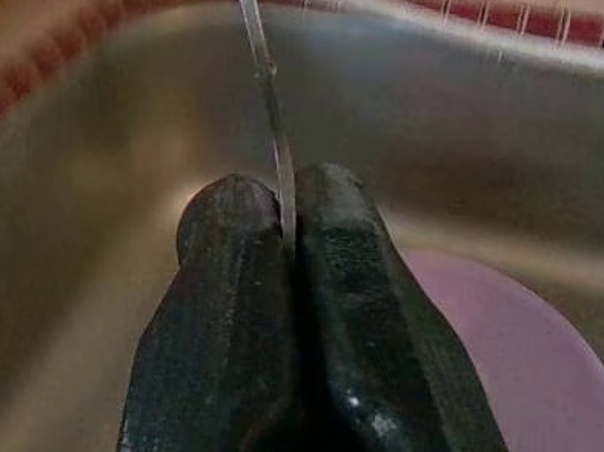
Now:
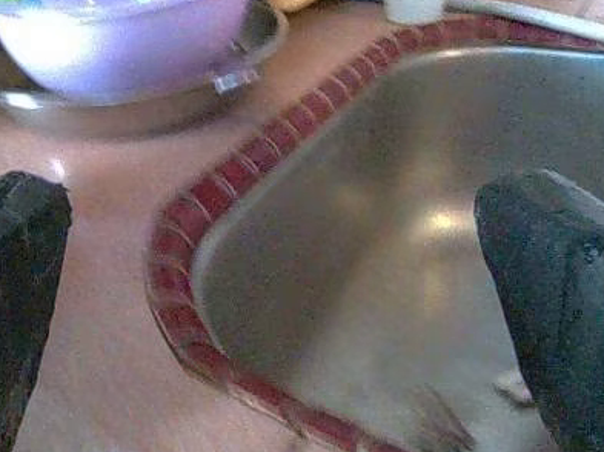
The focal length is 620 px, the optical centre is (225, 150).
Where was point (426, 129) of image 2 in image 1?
[160, 105]
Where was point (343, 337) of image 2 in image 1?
[64, 360]
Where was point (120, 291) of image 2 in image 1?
out of view
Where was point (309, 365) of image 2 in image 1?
[23, 399]
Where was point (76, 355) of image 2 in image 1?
out of view
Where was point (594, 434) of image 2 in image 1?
on the gripper
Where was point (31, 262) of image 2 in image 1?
on the gripper
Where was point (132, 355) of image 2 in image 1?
out of view
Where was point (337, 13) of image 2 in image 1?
out of view
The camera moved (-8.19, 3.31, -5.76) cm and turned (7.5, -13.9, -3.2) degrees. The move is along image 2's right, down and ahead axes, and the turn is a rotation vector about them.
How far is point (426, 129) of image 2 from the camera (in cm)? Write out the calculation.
Same point in image 1: (160, 105)
Lens distortion: small
With the camera's turn undone = (160, 105) rotated by (-7.5, 13.9, 3.2) degrees = (312, 187)
Shift in x = 312 − 426 = -114 px
Pixels from centre = 312 − 225 = 87 px
Depth = (focal length × move right − pixels from centre × move ahead) ÷ shift = (620 × (-8.19) − 87 × (-5.76)) ÷ (-114) = (-5077.8 − (-501.12)) ÷ (-114) = -4576.68 ÷ (-114) = 40.1 cm
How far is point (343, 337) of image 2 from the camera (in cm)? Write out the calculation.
Same point in image 1: (64, 360)
Lens distortion: small
With the camera's turn undone = (64, 360) rotated by (-7.5, 13.9, 3.2) degrees = (200, 440)
Shift in x = 200 − 343 = -143 px
Pixels from centre = 200 − 225 = -25 px
Depth = (focal length × move right − pixels from centre × move ahead) ÷ shift = (620 × (-8.19) − (-25) × (-5.76)) ÷ (-143) = (-5077.8 − 144) ÷ (-143) = -5221.8 ÷ (-143) = 36.5 cm
